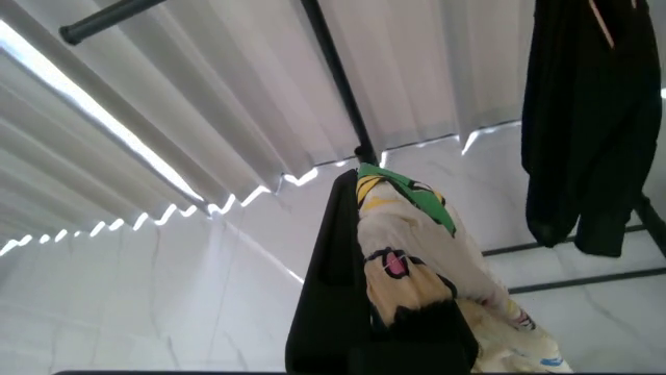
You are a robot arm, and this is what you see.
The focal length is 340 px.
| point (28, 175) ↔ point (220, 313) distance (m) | 1.18 |
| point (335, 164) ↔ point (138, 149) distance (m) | 0.88 |
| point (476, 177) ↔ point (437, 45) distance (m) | 0.54 |
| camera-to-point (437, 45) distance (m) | 1.16 |
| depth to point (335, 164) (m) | 1.66 |
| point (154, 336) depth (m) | 1.49 |
